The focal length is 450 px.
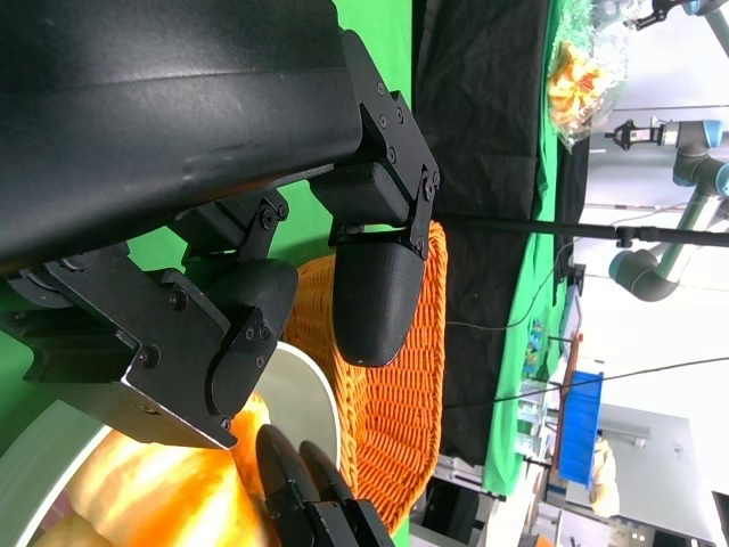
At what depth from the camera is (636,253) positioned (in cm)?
144.1

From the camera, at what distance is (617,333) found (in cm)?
197.2

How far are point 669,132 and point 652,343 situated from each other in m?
1.054

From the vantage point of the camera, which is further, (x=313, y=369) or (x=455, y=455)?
(x=455, y=455)

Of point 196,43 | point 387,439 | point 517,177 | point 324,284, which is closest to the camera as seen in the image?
point 196,43

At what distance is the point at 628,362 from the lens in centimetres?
199.4

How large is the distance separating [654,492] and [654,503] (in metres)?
0.038

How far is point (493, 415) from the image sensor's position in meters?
1.024

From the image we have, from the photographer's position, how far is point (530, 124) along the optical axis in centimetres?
81.1

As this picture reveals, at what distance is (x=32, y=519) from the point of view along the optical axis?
13.1 cm

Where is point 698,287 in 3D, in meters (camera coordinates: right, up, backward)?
(1.300, -0.054, -1.762)

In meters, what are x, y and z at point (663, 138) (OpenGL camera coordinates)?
(0.809, 0.378, -1.230)

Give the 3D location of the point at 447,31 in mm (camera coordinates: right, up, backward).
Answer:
(136, 448, -819)

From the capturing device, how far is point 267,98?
81 mm

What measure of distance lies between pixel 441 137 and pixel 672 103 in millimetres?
1106

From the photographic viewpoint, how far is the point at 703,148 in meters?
1.183

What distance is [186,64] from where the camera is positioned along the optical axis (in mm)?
68

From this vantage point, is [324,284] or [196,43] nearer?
[196,43]

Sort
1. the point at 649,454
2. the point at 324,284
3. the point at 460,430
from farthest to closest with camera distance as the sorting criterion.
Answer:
the point at 649,454
the point at 460,430
the point at 324,284

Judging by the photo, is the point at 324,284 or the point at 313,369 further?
the point at 324,284

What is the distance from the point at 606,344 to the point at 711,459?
687mm

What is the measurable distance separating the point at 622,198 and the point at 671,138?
384 millimetres
